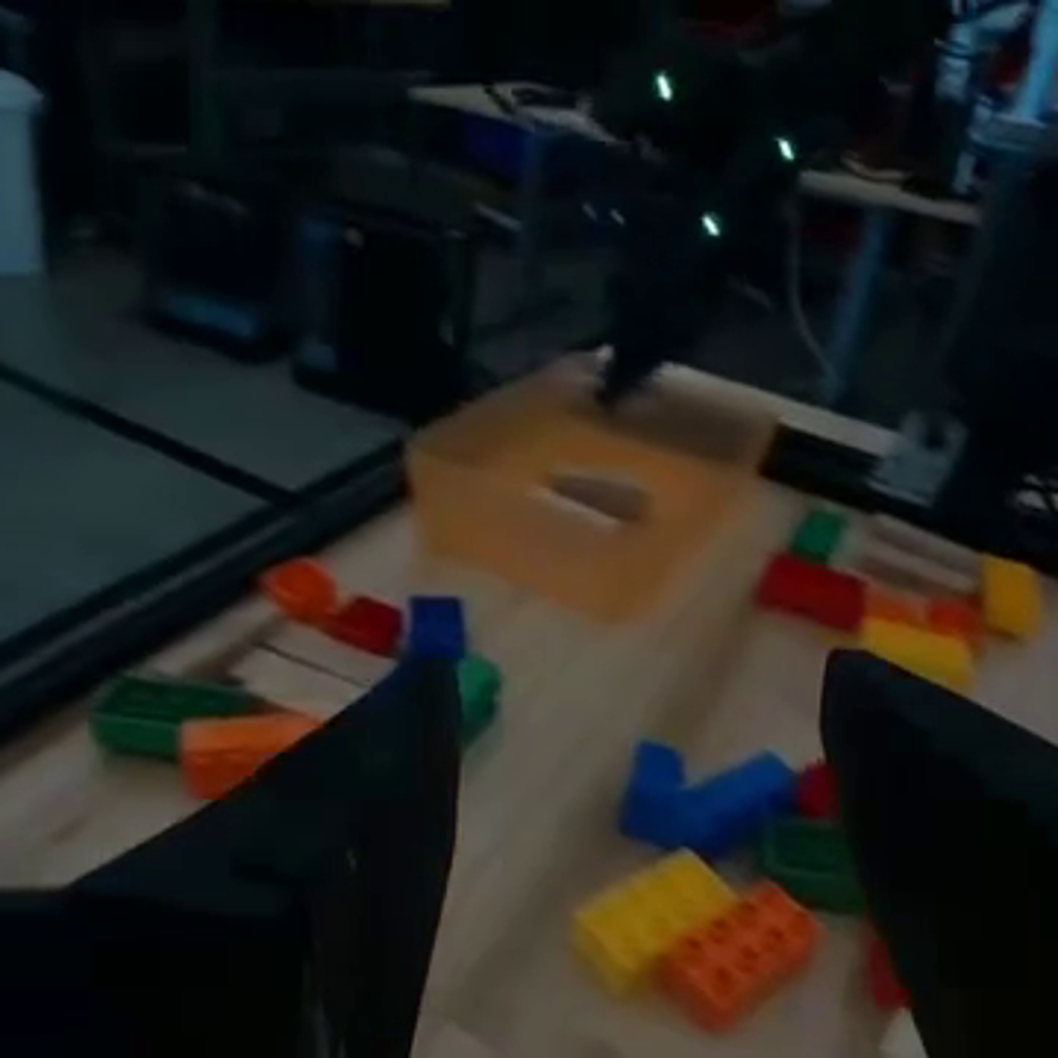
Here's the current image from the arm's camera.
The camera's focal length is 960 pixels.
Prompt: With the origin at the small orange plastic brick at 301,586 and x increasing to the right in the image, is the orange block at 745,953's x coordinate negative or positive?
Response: positive

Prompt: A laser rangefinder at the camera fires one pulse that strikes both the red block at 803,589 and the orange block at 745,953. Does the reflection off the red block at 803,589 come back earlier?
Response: no

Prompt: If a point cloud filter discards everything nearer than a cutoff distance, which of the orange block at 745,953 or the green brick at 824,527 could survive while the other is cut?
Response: the green brick

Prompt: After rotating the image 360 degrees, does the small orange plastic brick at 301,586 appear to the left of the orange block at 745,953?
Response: yes

